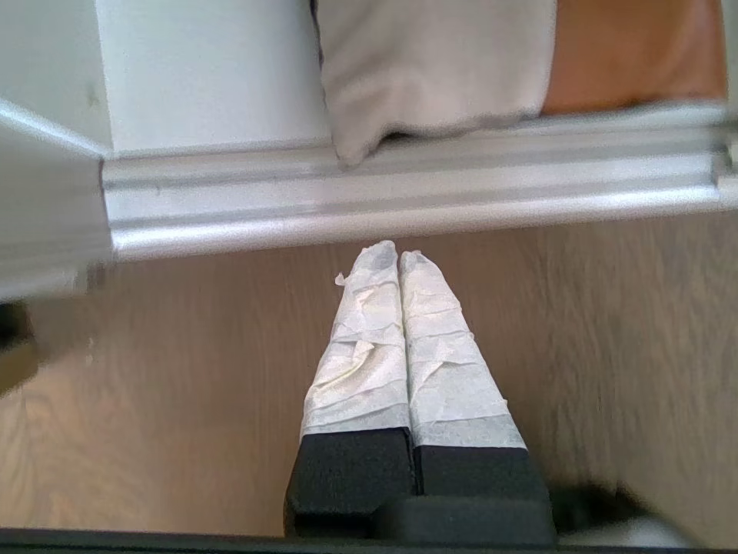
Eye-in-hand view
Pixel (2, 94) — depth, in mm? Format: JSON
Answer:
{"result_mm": 291}
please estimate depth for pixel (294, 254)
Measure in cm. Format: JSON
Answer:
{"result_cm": 61.2}
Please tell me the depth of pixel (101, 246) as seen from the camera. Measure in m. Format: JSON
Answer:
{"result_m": 0.485}
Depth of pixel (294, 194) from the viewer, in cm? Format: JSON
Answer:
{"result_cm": 54.7}
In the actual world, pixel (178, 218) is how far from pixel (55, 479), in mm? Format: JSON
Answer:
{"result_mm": 349}
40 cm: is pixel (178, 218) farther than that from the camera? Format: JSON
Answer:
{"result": true}
